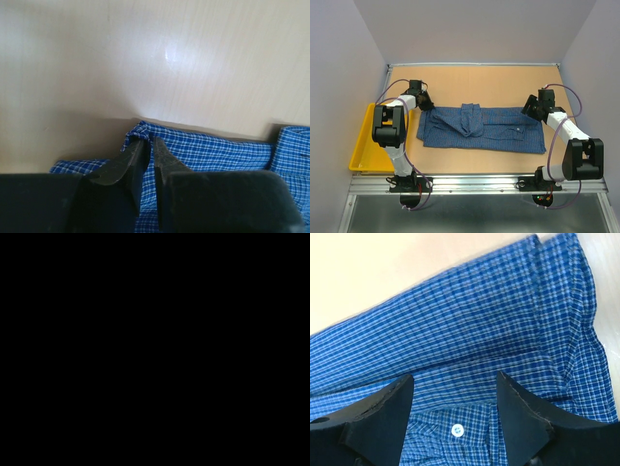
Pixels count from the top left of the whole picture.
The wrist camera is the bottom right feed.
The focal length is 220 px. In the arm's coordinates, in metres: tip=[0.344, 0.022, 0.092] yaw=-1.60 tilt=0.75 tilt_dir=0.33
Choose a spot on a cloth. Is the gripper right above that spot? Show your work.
Cloth: at (466, 325)
Spot straight below the gripper: (472, 362)
Error right in the image ≈ -0.006 m
Error up in the image ≈ 0.031 m
Image right, in the arm's axes = (cos(yaw), sin(yaw)) = (cos(-1.60), sin(-1.60)) = (-0.029, -1.000)
Image up, in the arm's axes = (-sin(yaw), cos(yaw)) = (1.000, -0.029)
Move = error right × image right + error up × image up = -0.006 × (-0.029, -1.000) + 0.031 × (1.000, -0.029) = (0.031, 0.005) m
New position = tip + move = (0.344, 0.022) + (0.031, 0.005) = (0.375, 0.027) m
Distance to move = √(0.031² + 0.005²) = 0.031 m
Lined up (within 0.02 m)? 0.031 ≥ 0.02, so no
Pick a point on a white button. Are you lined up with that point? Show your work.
White button: at (457, 429)
Spot straight below the gripper: (472, 362)
Error right in the image ≈ -0.018 m
Error up in the image ≈ -0.072 m
Image right, in the arm's axes = (cos(yaw), sin(yaw)) = (cos(-1.60), sin(-1.60)) = (-0.029, -1.000)
Image up, in the arm's axes = (-sin(yaw), cos(yaw)) = (1.000, -0.029)
Move = error right × image right + error up × image up = -0.018 × (-0.029, -1.000) + (-0.072) × (1.000, -0.029) = (-0.071, 0.020) m
New position = tip + move = (0.344, 0.022) + (-0.071, 0.020) = (0.273, 0.042) m
Distance to move = √((-0.071)² + 0.020²) = 0.074 m
Lined up (within 0.02 m)? 0.074 ≥ 0.02, so no
